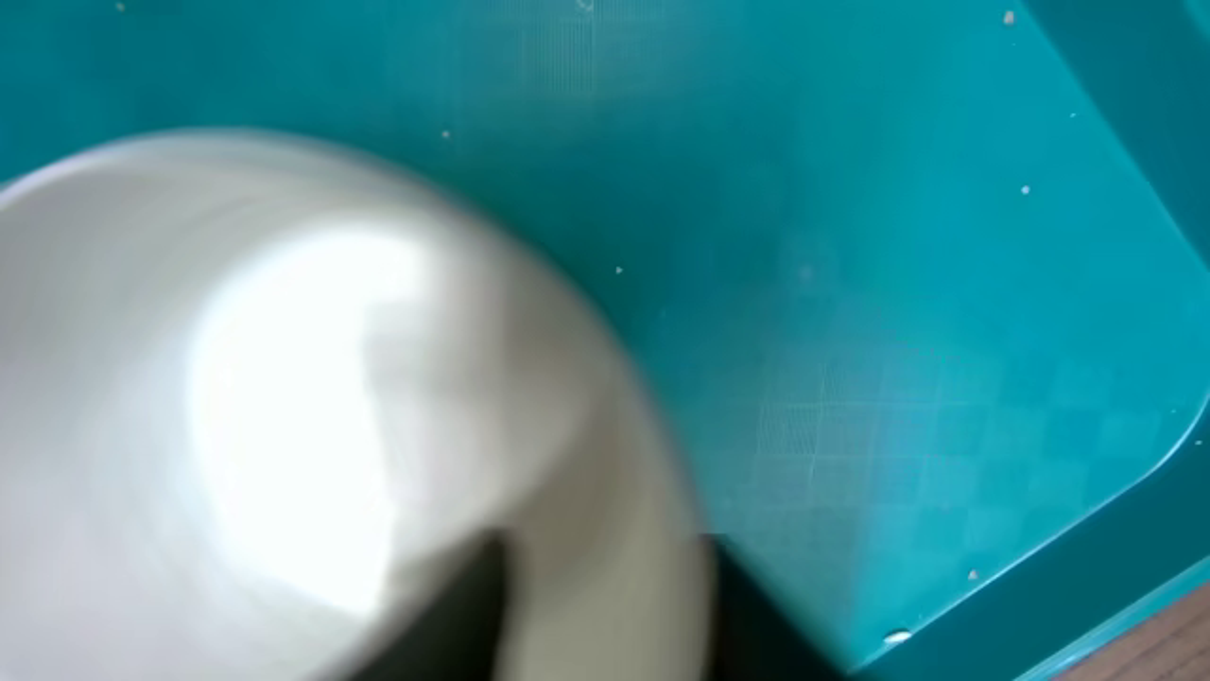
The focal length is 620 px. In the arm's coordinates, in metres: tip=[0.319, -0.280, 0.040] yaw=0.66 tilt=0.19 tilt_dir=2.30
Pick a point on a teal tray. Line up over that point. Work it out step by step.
Teal tray: at (846, 188)
Going straight down, the gripper lands at: (604, 470)
Error right in the image ≈ 0.048 m
Error up in the image ≈ 0.055 m
Image right, in the arm's axes = (cos(yaw), sin(yaw)) = (cos(0.66), sin(0.66)) = (0.790, 0.613)
Image up, in the arm's axes = (-sin(yaw), cos(yaw)) = (-0.613, 0.790)
Move = error right * image right + error up * image up = 0.048 * (0.790, 0.613) + 0.055 * (-0.613, 0.790) = (0.004, 0.073) m
Target = tip + move = (0.319, -0.280) + (0.004, 0.073) = (0.323, -0.207) m
Length of the move = sqrt(0.004^2 + 0.073^2) = 0.073 m
Lined up before moving (within 0.02 m)? 0.073 >= 0.02, so no
